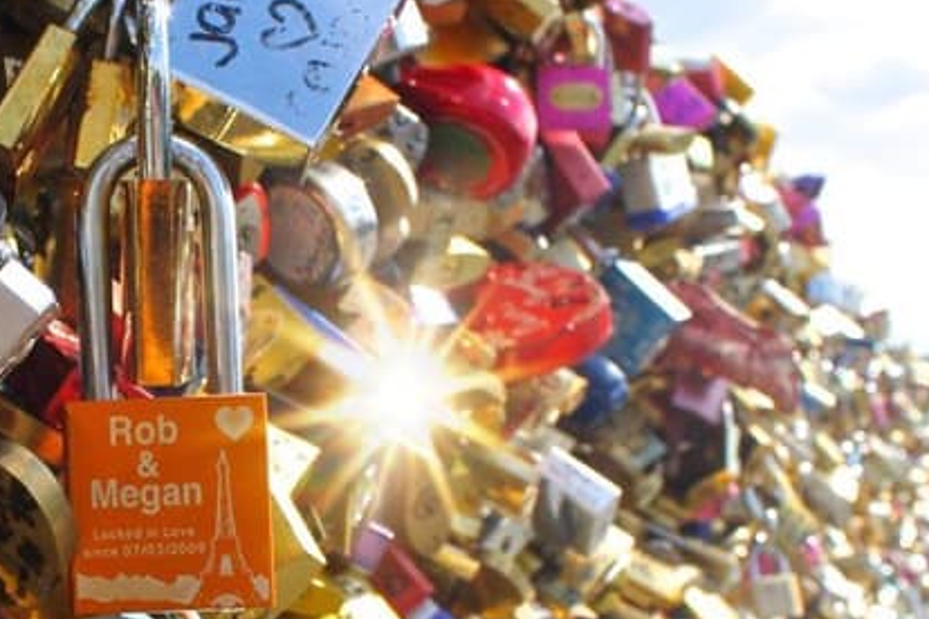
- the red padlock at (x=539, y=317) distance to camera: 97 cm
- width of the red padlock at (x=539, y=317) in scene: 5 cm
